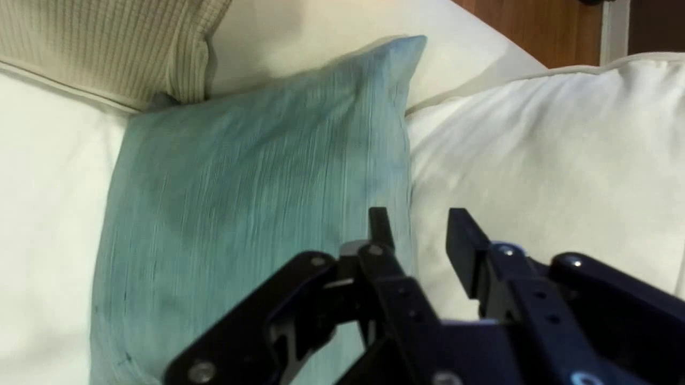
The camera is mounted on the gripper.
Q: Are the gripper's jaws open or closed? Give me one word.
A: Open
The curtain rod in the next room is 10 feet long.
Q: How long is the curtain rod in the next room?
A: The curtain rod in the next room is 10 feet long.
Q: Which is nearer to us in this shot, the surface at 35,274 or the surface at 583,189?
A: surface at 583,189
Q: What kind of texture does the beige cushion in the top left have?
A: It has a ribbed texture with narrow parallel lines.
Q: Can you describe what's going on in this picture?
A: Several cushions rest on a white upholstered surface, including a teal one, a ribbed beige one and a white one. A black gripper reaches in from the bottom of the view. A bit of brown wood-look flooring shows near the top right.
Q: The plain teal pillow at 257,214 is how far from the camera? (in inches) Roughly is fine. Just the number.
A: 13
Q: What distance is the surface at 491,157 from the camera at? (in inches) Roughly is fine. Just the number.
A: 14
